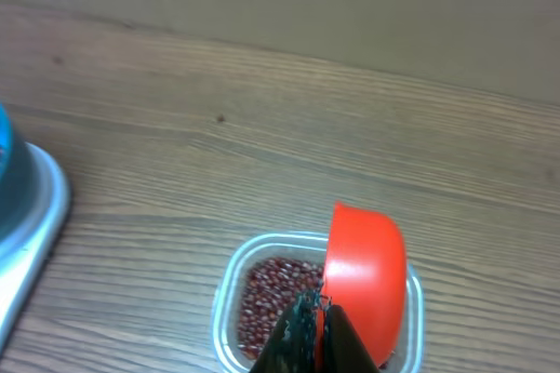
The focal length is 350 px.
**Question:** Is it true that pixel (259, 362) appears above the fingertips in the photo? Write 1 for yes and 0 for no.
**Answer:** 0.

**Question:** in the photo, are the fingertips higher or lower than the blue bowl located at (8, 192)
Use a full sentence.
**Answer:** The fingertips are lower in the photo.

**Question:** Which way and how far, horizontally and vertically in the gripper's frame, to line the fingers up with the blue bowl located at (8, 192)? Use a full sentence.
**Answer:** The gripper should go 24.9 cm to the left and 4.2 cm down.

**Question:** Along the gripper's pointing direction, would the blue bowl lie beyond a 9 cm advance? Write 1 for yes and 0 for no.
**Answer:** 1

